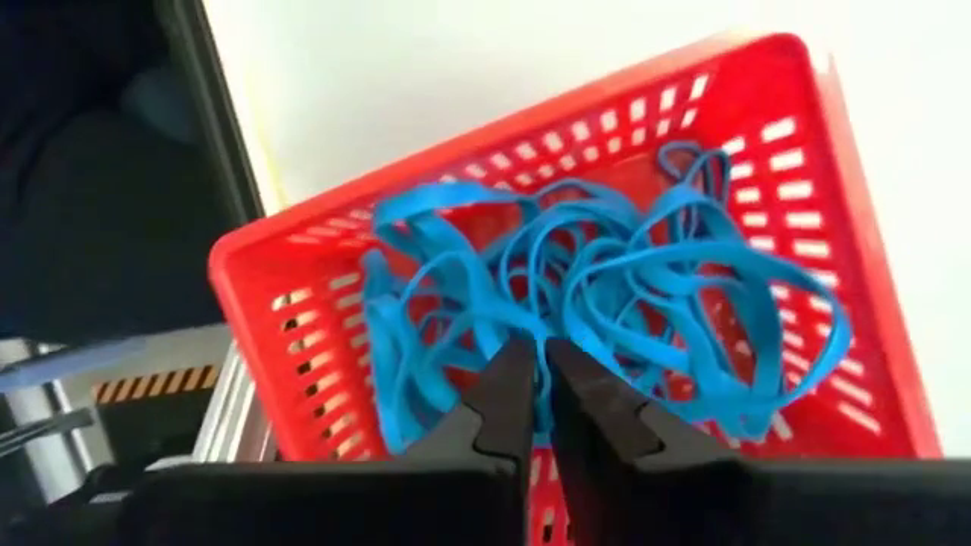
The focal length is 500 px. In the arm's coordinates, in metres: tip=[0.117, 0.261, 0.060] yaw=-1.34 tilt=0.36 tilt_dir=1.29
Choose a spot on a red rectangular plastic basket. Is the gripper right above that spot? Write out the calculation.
Red rectangular plastic basket: pixel (810, 197)
Where the gripper would land: (569, 318)
Error right in the picture ≈ 0.055 m
Error up in the picture ≈ 0.035 m
Picture right, in the arm's axes = (cos(yaw), sin(yaw)) = (cos(-1.34), sin(-1.34)) = (0.229, -0.973)
Picture up, in the arm's axes = (-sin(yaw), cos(yaw)) = (0.973, 0.229)
Move = error right × picture right + error up × picture up = 0.055 × (0.229, -0.973) + 0.035 × (0.973, 0.229) = (0.047, -0.045) m
Target = tip + move = (0.117, 0.261) + (0.047, -0.045) = (0.164, 0.216) m
Length of the move = √(0.047² + (-0.045)²) = 0.065 m
Lined up (within 0.02 m)? 0.065 ≥ 0.02, so no
